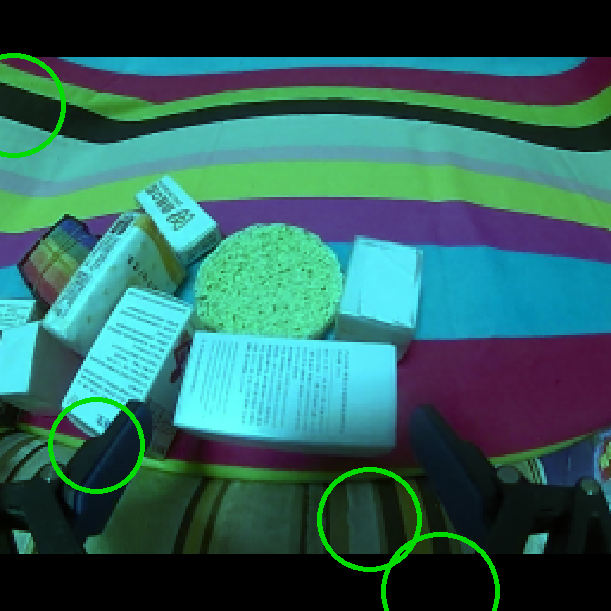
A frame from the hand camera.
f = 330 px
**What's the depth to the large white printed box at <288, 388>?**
0.117m.

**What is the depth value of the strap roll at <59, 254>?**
0.164m.

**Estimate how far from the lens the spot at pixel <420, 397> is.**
0.152m.

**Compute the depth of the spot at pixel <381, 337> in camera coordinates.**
0.134m.

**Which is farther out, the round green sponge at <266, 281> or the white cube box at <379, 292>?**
The round green sponge.

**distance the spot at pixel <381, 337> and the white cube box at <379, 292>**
0.019m.

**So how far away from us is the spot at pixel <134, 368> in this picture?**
0.116m.

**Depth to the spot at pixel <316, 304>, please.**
0.159m.

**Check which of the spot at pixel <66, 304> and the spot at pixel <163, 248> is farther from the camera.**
The spot at pixel <163, 248>.

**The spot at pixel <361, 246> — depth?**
0.147m.

